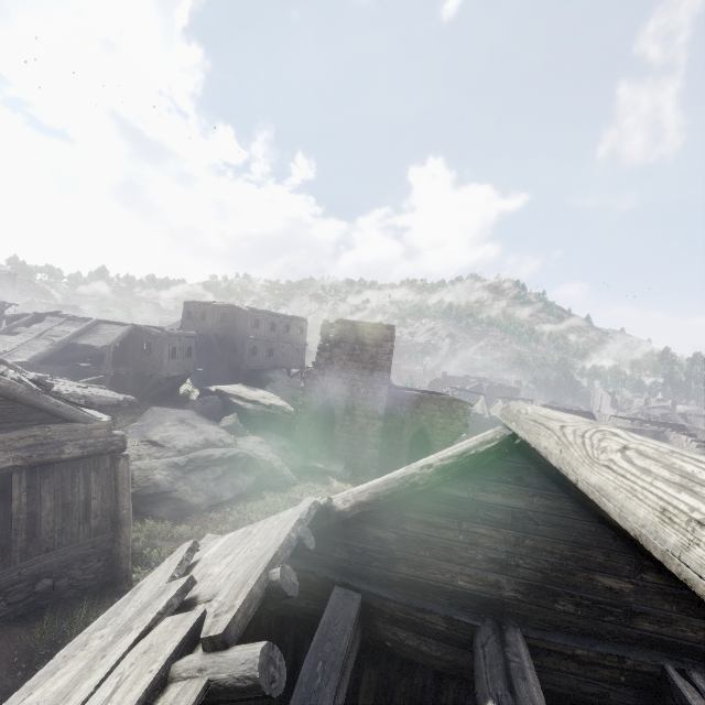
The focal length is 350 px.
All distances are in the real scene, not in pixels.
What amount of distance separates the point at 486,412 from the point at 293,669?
153ft

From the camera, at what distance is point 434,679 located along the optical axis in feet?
16.1

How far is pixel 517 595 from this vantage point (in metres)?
4.70

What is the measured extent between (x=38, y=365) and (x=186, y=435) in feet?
34.3

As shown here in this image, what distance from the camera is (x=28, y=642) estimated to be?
709cm

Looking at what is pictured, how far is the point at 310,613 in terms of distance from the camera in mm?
5113

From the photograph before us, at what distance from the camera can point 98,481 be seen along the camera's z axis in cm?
871

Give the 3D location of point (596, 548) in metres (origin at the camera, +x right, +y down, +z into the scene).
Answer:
(3.16, 2.53, 4.56)

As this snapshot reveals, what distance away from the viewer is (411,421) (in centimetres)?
2522

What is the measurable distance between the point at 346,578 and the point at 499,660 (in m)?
2.06

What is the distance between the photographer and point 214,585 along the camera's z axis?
3.75 metres

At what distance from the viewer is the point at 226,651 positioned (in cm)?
254

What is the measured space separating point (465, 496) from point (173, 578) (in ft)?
12.6

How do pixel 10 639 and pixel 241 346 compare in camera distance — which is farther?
pixel 241 346

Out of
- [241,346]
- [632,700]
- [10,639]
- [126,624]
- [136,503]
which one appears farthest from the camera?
[241,346]

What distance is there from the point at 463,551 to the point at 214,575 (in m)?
3.22

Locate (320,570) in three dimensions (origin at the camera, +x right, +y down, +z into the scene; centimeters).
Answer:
(-47, 316, 512)

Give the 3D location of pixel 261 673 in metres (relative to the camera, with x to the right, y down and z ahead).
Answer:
(-0.60, 2.12, 2.33)

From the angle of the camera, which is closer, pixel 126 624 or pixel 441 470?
pixel 126 624

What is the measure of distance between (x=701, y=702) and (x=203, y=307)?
36561 millimetres

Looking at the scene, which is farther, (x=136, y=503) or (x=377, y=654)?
(x=136, y=503)

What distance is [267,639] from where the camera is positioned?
552 cm

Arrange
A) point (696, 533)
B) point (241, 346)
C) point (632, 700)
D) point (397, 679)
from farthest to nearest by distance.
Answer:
1. point (241, 346)
2. point (397, 679)
3. point (632, 700)
4. point (696, 533)
